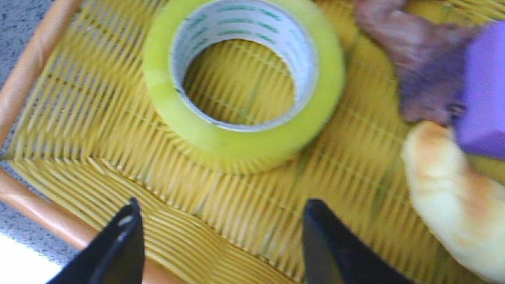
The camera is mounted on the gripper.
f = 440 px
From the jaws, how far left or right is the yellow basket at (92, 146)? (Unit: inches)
Looks like 2.9 inches left.
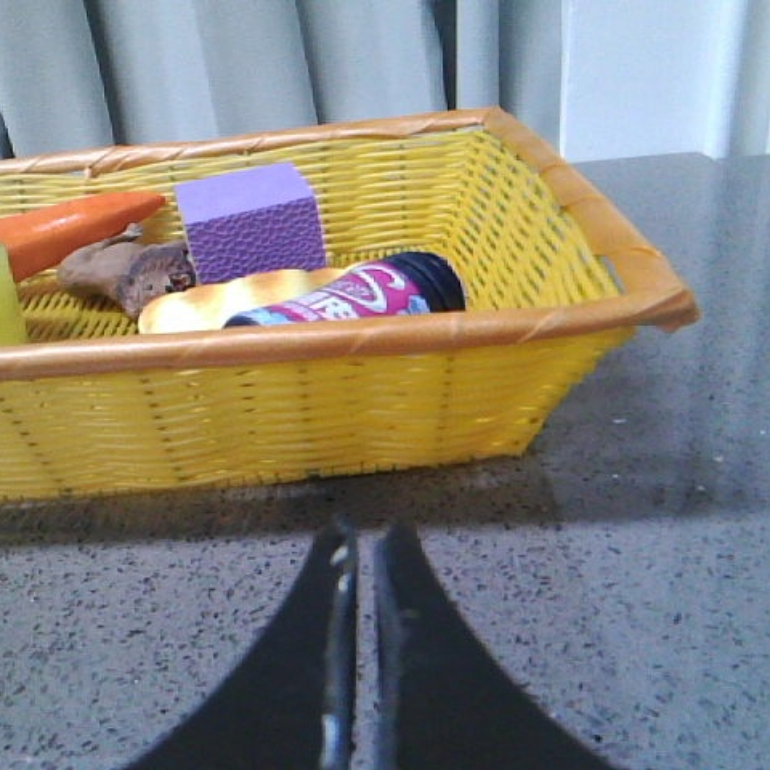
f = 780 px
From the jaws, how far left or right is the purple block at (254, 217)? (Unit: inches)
Looks like 1.6 inches left.
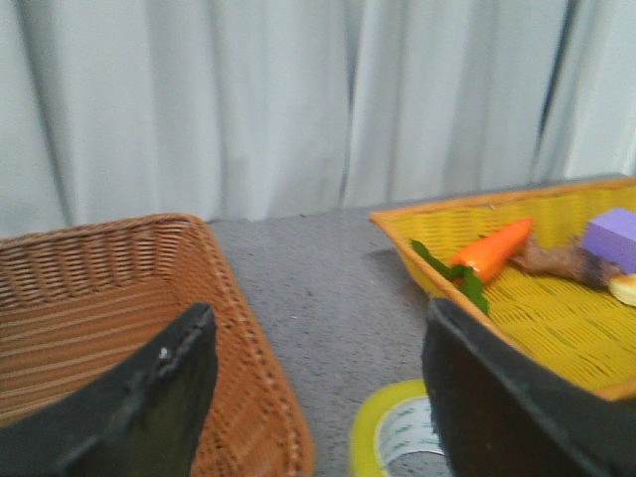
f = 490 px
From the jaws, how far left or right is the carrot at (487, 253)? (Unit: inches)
Looks like 6.9 inches right.
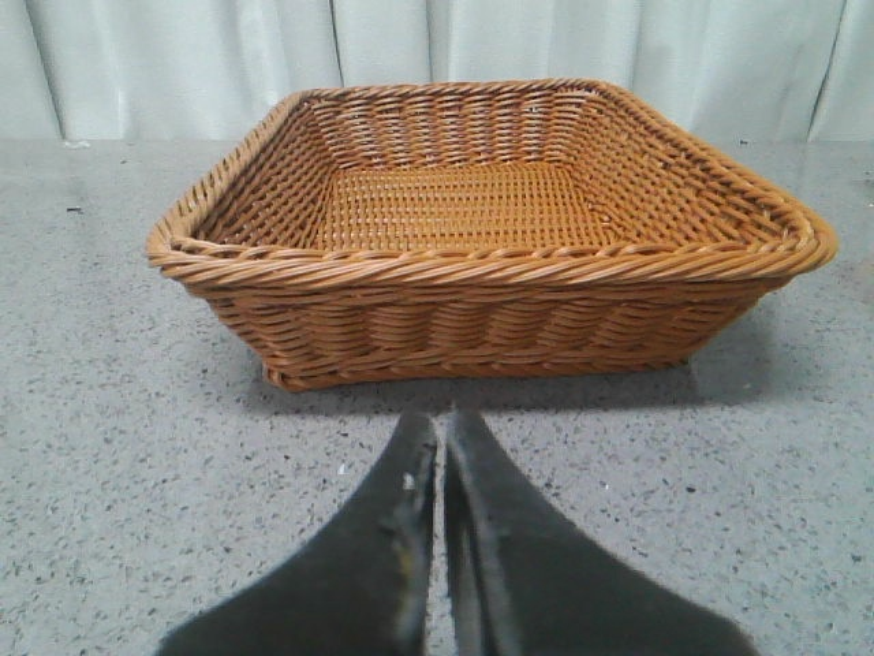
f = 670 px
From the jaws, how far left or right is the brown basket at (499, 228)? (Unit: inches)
Looks like 1.6 inches right.
